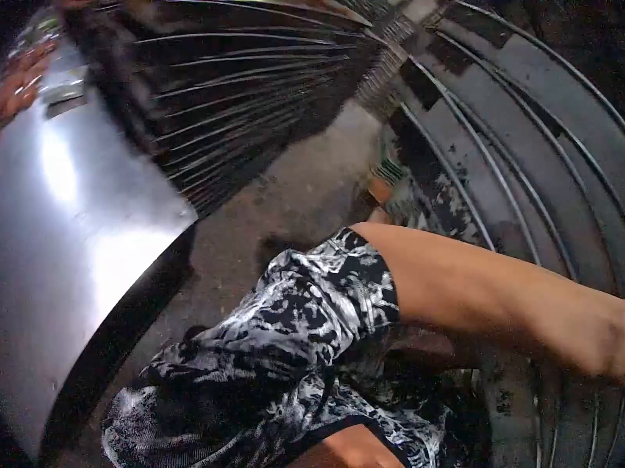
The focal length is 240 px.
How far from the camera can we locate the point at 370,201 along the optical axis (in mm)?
2252

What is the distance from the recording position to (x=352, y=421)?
165 millimetres

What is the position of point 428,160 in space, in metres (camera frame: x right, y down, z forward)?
(0.142, -0.092, 0.263)

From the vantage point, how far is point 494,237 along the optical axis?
17.4cm

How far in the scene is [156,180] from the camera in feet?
1.814

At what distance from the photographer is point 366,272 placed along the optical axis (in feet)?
0.471

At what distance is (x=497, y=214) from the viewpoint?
17.3 cm

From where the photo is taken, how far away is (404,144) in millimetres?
310

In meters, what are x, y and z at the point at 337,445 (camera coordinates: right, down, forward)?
(0.017, 0.169, 0.136)

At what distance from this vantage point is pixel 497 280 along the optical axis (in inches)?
3.81

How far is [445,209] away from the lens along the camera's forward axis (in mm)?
238
